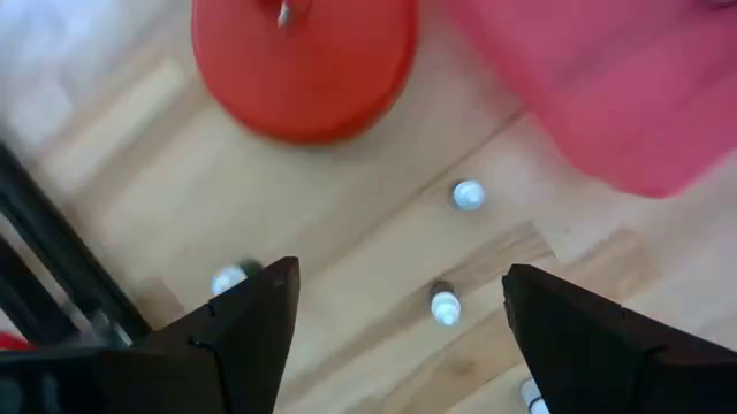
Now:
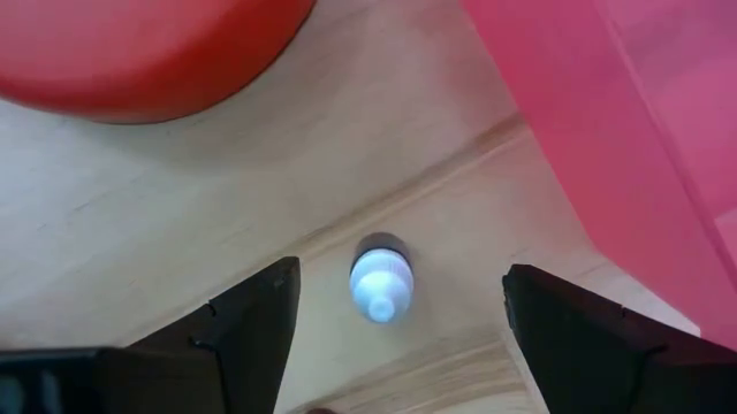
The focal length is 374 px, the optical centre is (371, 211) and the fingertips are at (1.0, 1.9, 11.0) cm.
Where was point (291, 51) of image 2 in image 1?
[404, 93]
